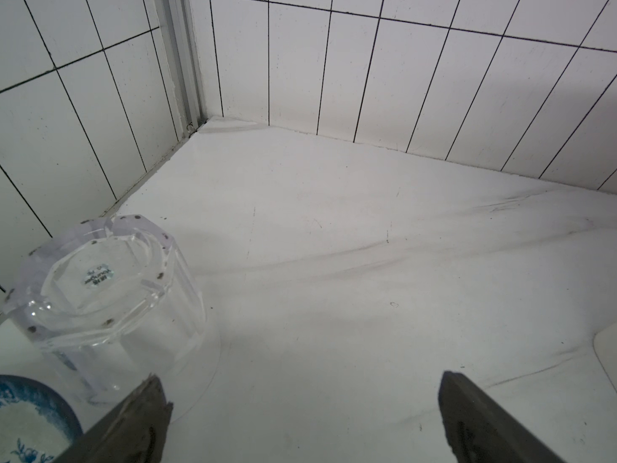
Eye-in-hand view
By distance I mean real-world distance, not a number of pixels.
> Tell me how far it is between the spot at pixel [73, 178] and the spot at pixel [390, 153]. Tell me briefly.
They're about 36.6 centimeters apart.
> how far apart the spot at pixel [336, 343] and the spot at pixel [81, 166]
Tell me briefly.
About 30.0 centimeters apart.
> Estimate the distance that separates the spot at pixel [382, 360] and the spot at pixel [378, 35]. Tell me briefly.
33.2 centimeters or so.
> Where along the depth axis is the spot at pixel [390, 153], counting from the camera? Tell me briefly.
38.3 centimeters or so.
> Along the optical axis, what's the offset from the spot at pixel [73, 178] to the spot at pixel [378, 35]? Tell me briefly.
Depth difference is 6.0 centimeters.
